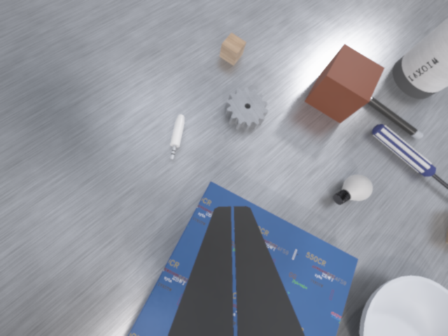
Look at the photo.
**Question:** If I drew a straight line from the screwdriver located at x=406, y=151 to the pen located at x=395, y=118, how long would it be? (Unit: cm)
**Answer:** 4.4 cm

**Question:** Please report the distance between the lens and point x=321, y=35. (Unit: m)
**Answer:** 0.326 m, roughly.

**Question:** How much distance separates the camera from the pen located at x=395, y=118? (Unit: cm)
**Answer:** 29.8 cm or so.

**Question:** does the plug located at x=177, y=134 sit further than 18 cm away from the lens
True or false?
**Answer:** True.

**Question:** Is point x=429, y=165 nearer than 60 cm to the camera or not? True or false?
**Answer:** True.

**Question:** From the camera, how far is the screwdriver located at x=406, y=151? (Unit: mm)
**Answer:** Approximately 281 mm.

